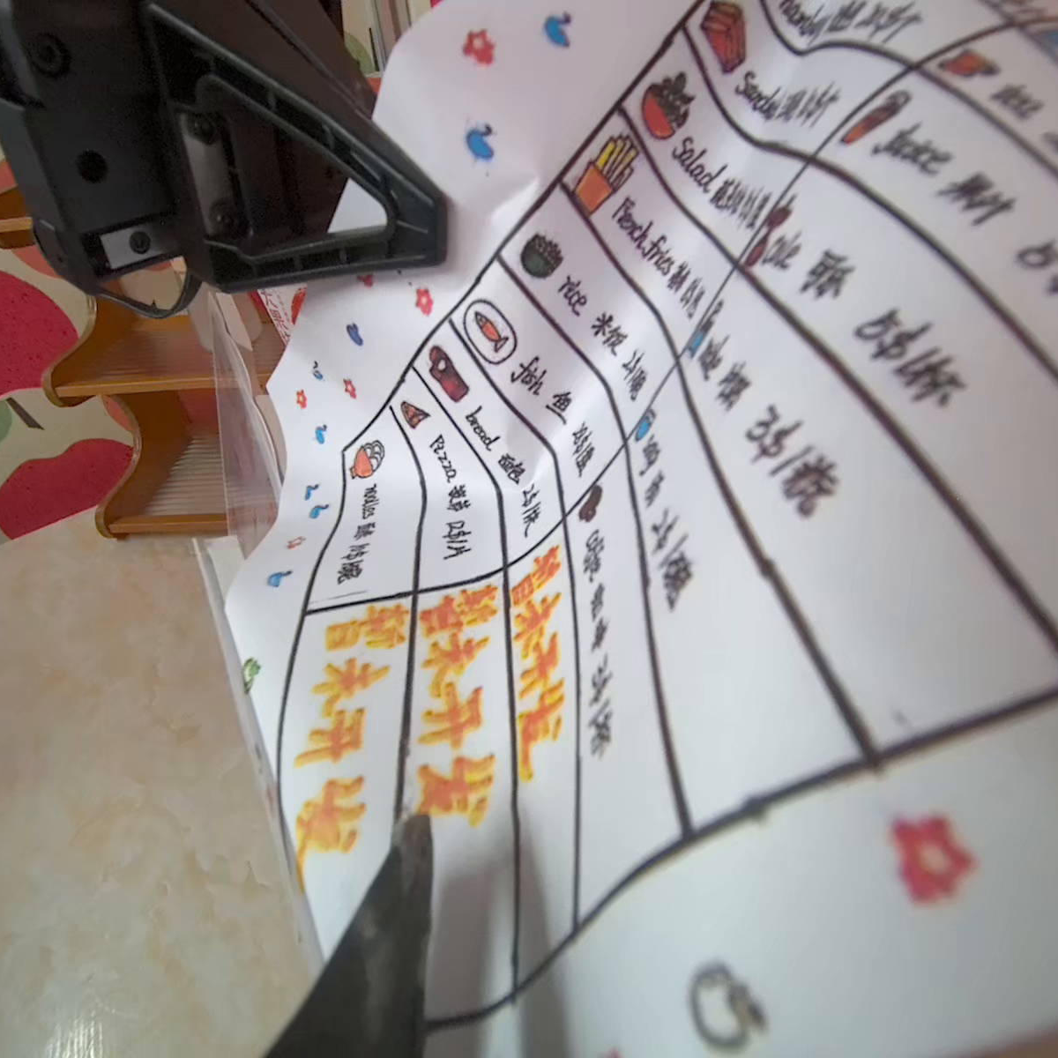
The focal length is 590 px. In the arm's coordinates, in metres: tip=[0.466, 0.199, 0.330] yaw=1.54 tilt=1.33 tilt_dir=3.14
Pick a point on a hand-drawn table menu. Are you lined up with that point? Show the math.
Hand-drawn table menu: at (949, 248)
Going straight down, the gripper lands at: (515, 860)
Gap right in the picture ≈ 0.061 m
Gap up in the picture ≈ 0.039 m
Picture right, in the arm's axes = (cos(yaw), sin(yaw)) = (cos(1.54), sin(1.54)) = (0.031, 1.000)
Picture up, in the arm's axes = (-sin(yaw), cos(yaw)) = (-1.000, 0.031)
Move = gap right × picture right + gap up × picture up = 0.061 × (0.031, 1.000) + 0.039 × (-1.000, 0.031) = (-0.037, 0.062) m
Target = tip + move = (0.466, 0.199) + (-0.037, 0.062) = (0.429, 0.261) m
Length of the move = √((-0.037)² + 0.062²) = 0.072 m
Lined up (within 0.02 m)? 0.072 ≥ 0.02, so no
